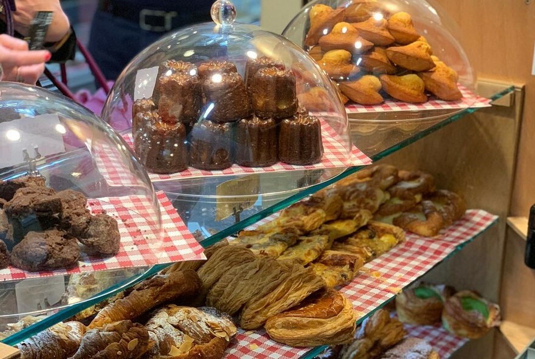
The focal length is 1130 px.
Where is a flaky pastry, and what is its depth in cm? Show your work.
Location: (315, 322)
Opposite edges: (267, 331), (355, 313)
Size in pixels = √((355 − 267)² + (331 − 313)²) = 90 px
True size ≈ 10.3 cm
Distance from the camera = focal length × true size / size in pixels = 1130 × 10.3 / 90 = 129.3 cm
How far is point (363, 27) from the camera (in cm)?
154.0
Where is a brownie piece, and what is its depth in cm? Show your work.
Location: (45, 251)
Opposite edges: (11, 255), (79, 247)
Size in pixels = √((79 − 11)² + (255 − 247)²) = 68 px
True size ≈ 6.5 cm
Distance from the camera = focal length × true size / size in pixels = 1130 × 6.5 / 68 = 108.0 cm
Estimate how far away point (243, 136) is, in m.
1.27
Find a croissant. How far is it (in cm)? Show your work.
Location: (149, 296)
Opposite edges: (89, 325), (197, 275)
Size in pixels = √((197 − 89)² + (325 − 275)²) = 119 px
True size ≈ 13.4 cm
Distance from the camera = focal length × true size / size in pixels = 1130 × 13.4 / 119 = 127.2 cm
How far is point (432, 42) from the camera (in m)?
1.60
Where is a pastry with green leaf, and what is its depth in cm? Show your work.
Location: (469, 314)
Opposite edges: (442, 312), (499, 317)
Size in pixels = √((499 − 442)² + (317 − 312)²) = 57 px
True size ≈ 8.9 cm
Distance from the camera = focal length × true size / size in pixels = 1130 × 8.9 / 57 = 176.4 cm
